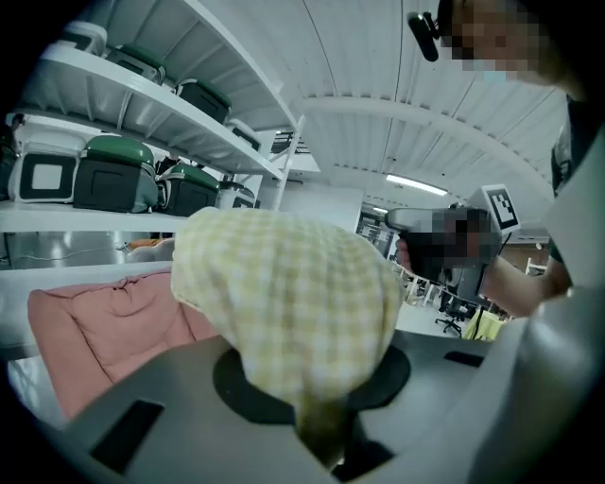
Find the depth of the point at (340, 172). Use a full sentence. The camera is separated from the point at (340, 172) by 11.9 ft.
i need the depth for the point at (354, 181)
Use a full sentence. The z-distance from the camera to the point at (354, 181) is 12.9 ft.
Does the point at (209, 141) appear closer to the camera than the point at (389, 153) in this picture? yes
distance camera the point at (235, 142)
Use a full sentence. In this image, the depth of the point at (235, 142) is roughly 1.8 ft.
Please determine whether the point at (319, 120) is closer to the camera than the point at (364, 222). yes
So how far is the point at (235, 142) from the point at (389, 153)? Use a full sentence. distance from the point at (235, 142) to the point at (389, 153) is roughly 9.3 ft
